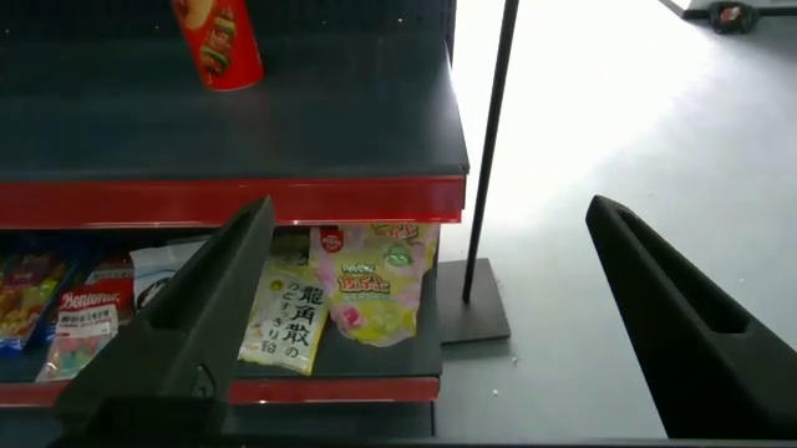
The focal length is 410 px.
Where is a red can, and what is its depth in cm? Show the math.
Position in the image: (223, 36)
Opposite edges: (190, 49), (251, 31)
Span in the image = sqrt((251 - 190)^2 + (49 - 31)^2) = 64 px
True span: about 6.2 cm
Depth = focal length * true span / span in the image = 410 * 6.2 / 64 = 39.7 cm
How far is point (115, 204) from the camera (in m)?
0.339
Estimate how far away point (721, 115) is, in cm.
190.6
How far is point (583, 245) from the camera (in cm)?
146.0
